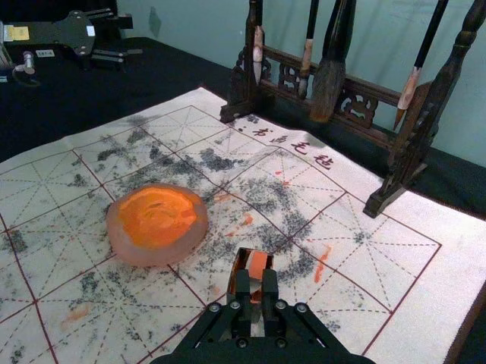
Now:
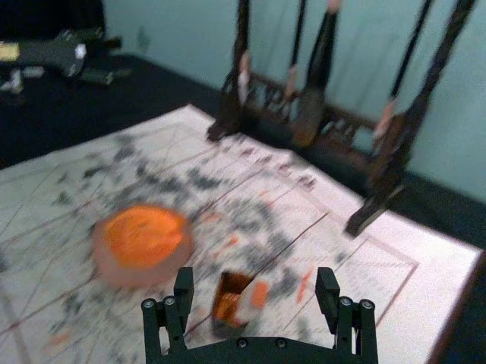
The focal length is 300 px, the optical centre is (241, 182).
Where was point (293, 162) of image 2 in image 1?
[309, 141]
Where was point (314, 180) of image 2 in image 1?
[331, 159]
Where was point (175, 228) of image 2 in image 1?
[189, 209]
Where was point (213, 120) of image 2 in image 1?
[225, 101]
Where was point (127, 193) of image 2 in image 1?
[141, 175]
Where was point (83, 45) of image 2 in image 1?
[93, 25]
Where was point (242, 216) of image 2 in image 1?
[257, 196]
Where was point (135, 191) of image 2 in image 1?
[149, 173]
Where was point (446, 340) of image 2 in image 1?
[473, 323]
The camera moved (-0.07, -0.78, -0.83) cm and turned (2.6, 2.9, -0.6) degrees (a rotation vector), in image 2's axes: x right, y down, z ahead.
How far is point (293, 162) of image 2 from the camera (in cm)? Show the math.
In image 1: (309, 141)
Lens distortion: small
Corrected for the turn = (309, 141) rotated by (-2.6, -2.9, 0.6) degrees = (293, 156)
Parallax in y = 156 − 162 = -6 px, too small to triangulate
Depth by eye ≈ 40.2 cm
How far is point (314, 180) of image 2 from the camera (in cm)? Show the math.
In image 1: (331, 159)
Lens distortion: small
Corrected for the turn = (331, 159) rotated by (-2.6, -2.9, 0.6) degrees = (315, 174)
Parallax in y = 174 − 180 = -6 px, too small to triangulate
Depth by eye ≈ 37.6 cm
